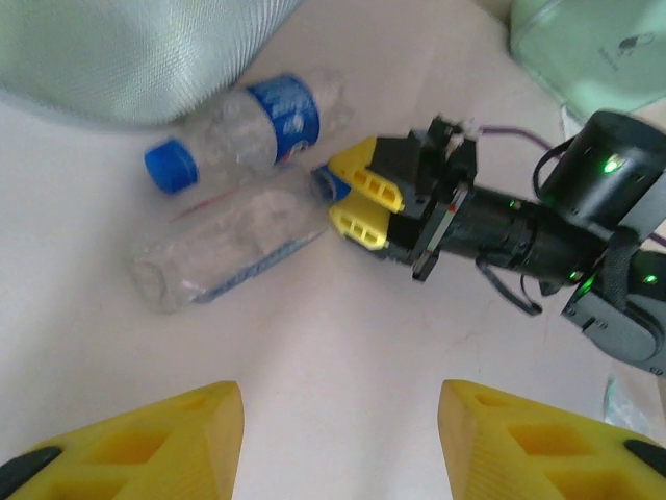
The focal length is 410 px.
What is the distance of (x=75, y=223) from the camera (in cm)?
23.1

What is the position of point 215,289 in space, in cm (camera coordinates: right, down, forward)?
(-7.2, 2.4, 25.0)

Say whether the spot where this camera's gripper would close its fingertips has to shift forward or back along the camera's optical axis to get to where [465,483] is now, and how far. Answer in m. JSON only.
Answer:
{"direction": "back", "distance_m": 0.017}

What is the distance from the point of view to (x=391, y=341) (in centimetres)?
34.5

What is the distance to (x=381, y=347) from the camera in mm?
337

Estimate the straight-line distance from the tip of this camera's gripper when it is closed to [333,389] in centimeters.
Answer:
21.9

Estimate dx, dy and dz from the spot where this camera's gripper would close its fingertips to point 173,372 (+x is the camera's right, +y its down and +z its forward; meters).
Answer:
(-0.097, 0.038, 0.149)

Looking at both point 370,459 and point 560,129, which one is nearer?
point 370,459

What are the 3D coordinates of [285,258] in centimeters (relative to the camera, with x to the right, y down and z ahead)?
(-3.6, 0.7, 30.4)

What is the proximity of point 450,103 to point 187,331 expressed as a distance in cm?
39.5

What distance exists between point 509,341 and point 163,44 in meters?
0.415

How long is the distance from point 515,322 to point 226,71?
39.0cm

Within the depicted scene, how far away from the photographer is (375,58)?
42.3 cm

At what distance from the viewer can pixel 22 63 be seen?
0.201 m

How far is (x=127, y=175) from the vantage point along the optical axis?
25.4 centimetres

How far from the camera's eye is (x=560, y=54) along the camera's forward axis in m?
0.589

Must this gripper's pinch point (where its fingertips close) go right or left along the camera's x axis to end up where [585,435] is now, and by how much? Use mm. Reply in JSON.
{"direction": "right", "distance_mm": 39}

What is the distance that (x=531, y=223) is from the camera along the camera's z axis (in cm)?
29.0

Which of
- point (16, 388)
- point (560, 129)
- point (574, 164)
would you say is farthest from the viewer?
point (560, 129)

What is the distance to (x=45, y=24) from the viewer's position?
6.85 inches

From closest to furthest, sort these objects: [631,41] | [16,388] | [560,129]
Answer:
[16,388]
[631,41]
[560,129]

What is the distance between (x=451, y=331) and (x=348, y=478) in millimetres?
165

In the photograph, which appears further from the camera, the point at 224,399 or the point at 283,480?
the point at 283,480

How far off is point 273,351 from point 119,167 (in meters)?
0.155

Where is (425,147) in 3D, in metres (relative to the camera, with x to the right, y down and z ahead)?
(0.069, -0.077, 0.309)

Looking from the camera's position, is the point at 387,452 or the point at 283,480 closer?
the point at 283,480

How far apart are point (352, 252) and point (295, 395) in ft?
0.403
